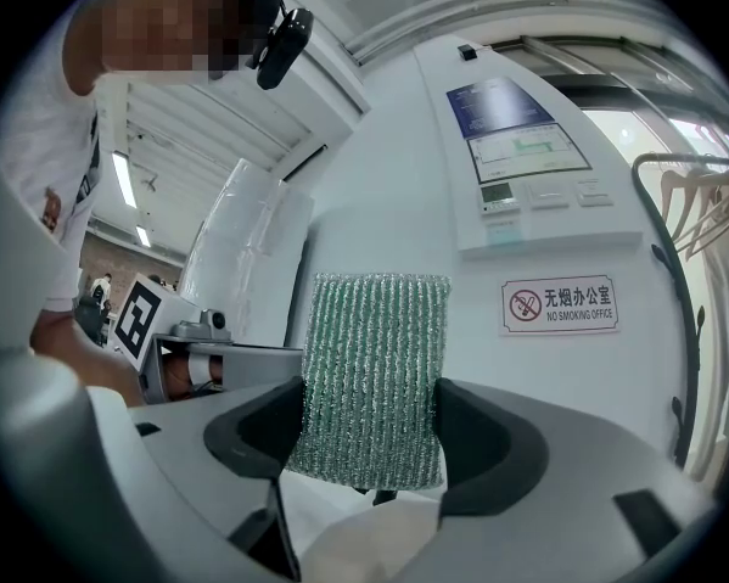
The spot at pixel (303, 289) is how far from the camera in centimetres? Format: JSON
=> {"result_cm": 71.1}
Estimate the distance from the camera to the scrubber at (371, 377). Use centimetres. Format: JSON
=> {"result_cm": 8.5}
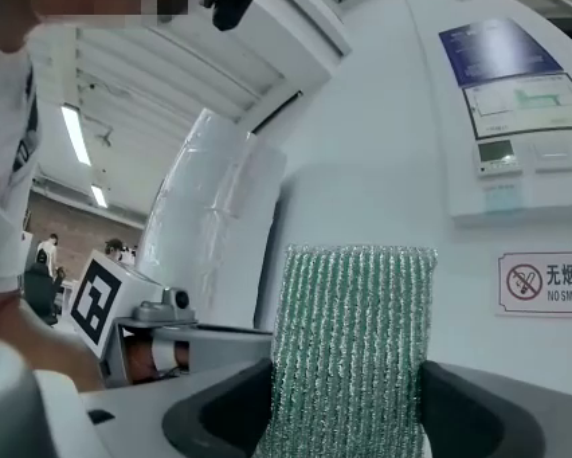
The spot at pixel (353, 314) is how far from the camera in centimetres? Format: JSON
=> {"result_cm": 8.0}
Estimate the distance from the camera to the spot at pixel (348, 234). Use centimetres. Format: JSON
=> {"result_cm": 53.9}
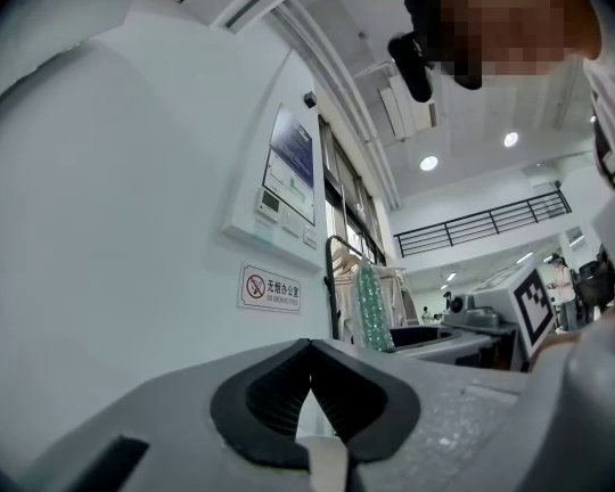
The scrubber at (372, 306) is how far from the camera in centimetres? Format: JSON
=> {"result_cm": 11.4}
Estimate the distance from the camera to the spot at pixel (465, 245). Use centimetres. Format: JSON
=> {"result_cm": 443.4}
